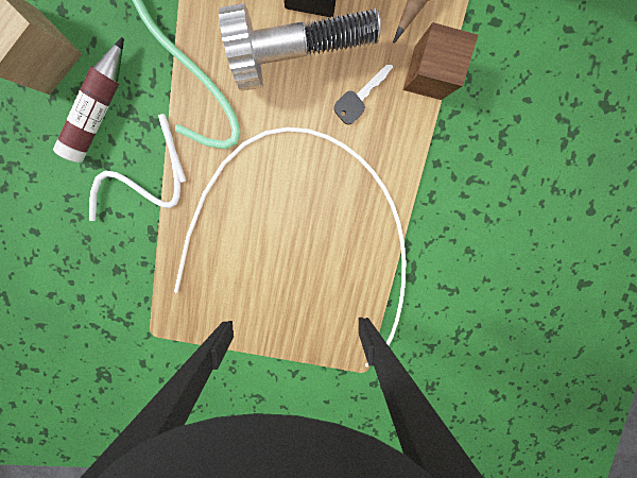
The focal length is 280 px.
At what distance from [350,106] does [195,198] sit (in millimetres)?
147

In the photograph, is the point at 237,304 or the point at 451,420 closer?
the point at 237,304

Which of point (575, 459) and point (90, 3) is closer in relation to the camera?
point (90, 3)

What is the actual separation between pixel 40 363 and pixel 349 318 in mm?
301

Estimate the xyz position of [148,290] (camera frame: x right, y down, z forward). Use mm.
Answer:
(-156, 47, 253)

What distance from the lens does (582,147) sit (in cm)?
24.2

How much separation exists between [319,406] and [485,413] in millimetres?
170

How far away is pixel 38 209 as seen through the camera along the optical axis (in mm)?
237

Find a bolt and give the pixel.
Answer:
[288,39]

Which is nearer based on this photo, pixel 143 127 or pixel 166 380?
pixel 143 127

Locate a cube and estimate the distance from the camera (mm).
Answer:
(440, 62), 195 mm

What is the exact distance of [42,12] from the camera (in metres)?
0.211

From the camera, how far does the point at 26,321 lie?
0.834ft

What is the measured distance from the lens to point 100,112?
21.4cm

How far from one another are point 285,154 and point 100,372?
27.4 cm

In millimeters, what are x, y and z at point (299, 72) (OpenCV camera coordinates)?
(-15, -129, 222)

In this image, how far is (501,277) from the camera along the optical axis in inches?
10.28

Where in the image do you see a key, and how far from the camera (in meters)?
(356, 100), 0.224 meters

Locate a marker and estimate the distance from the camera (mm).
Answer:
(90, 105), 208 mm

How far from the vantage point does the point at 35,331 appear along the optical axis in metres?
0.256

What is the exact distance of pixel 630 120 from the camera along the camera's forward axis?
0.786 feet
